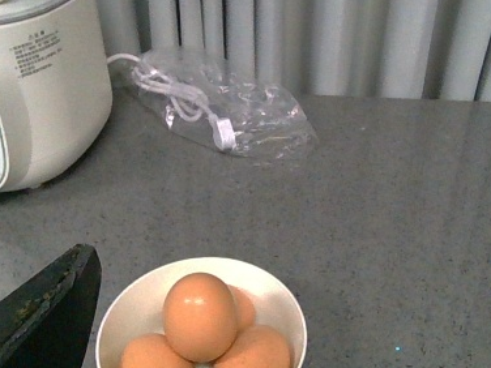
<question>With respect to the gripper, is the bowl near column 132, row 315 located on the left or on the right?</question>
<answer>left</answer>
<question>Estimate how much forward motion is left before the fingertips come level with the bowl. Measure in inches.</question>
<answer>about 5.8in</answer>
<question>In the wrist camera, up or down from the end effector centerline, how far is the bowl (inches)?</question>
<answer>down by 7.1in</answer>
